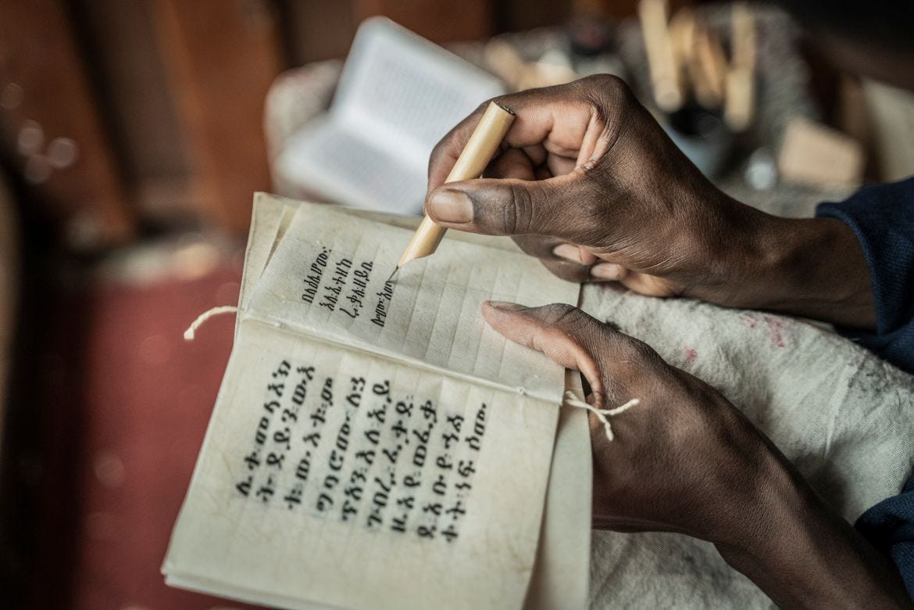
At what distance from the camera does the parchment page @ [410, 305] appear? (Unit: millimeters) 470 mm
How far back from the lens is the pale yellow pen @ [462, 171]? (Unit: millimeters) 483 mm
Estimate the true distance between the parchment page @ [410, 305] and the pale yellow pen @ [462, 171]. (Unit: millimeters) 63 mm
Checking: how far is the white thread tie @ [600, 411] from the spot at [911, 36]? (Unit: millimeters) 190 mm
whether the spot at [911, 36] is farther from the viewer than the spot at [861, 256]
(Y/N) N
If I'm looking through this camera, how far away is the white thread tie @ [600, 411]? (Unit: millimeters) 440 mm
